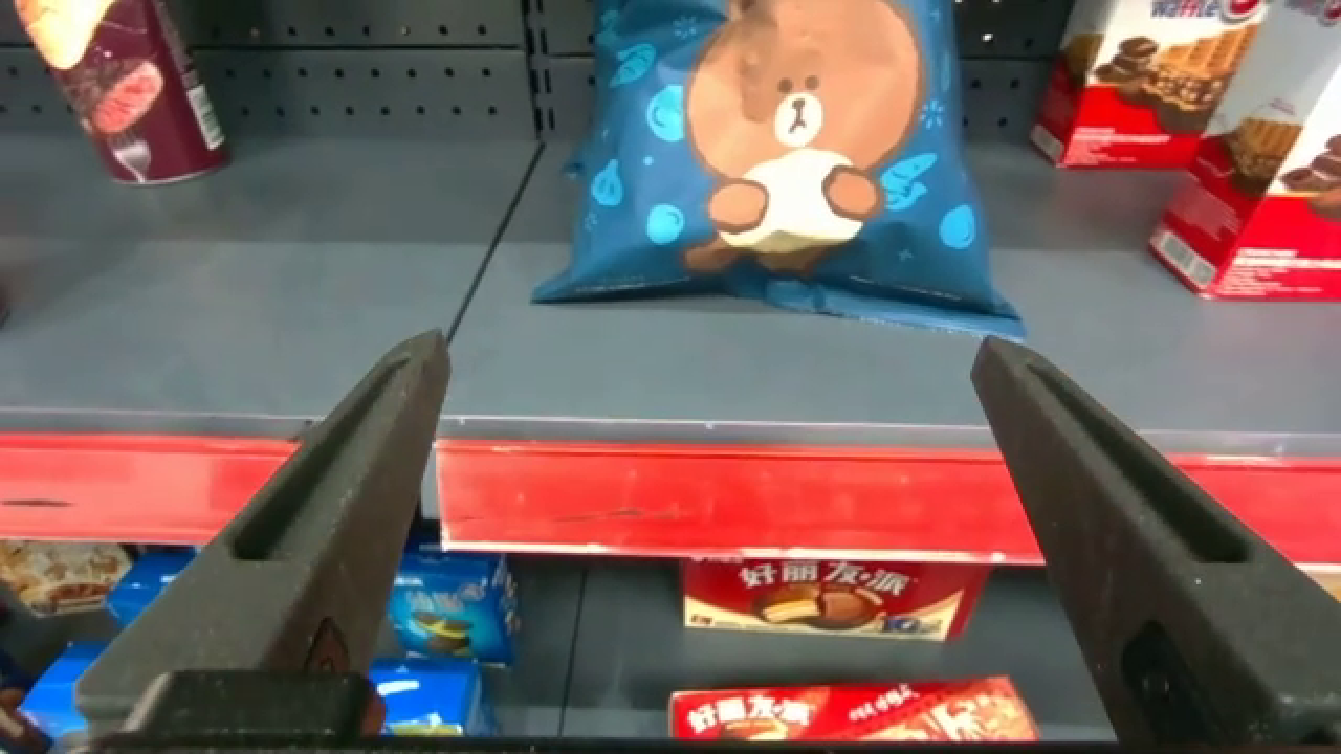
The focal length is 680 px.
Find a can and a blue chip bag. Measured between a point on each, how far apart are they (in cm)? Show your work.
Can: at (110, 45), depth ≈ 35.8 cm
Blue chip bag: at (780, 191), depth ≈ 25.3 cm
Offset in the image plane ≈ 35.6 cm
Depth offset = 35.8 - 25.3 = 10.5 cm
Distance = √(offset in the image plane² + depth offset²) = √(35.6² + 10.5²) = 37.1 cm
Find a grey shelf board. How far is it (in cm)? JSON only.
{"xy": [715, 369], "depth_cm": 27.1}
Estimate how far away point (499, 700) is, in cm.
56.9
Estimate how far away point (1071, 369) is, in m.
0.267
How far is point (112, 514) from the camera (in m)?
0.255
